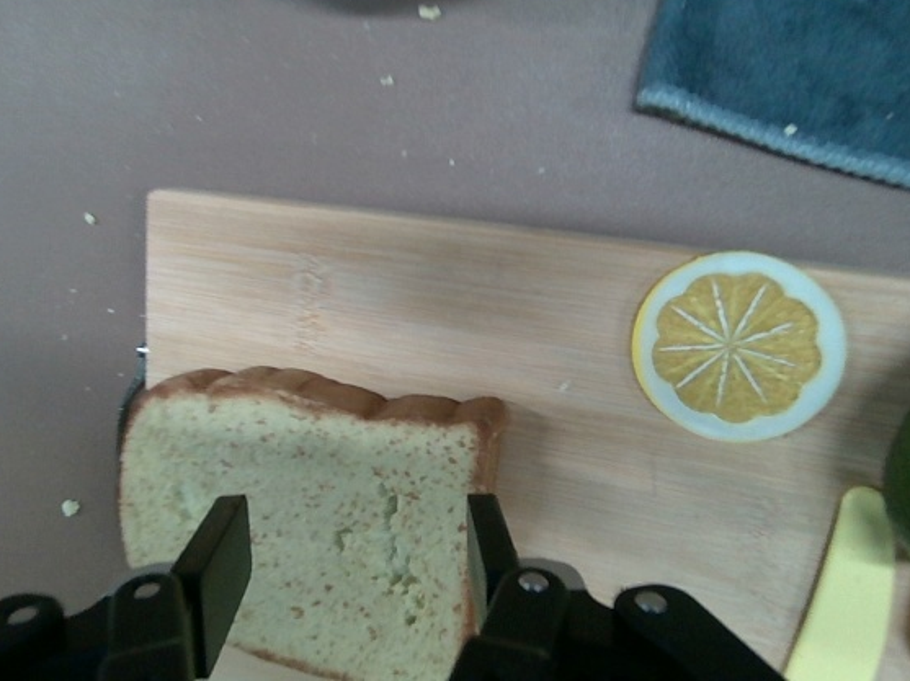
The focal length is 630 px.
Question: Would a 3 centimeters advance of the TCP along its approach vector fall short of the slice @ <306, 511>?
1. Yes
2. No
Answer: 1

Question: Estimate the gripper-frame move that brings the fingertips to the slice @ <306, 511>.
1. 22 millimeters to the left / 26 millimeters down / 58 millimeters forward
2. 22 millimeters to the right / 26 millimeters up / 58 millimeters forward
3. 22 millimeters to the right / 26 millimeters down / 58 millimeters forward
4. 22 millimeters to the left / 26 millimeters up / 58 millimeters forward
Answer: 1

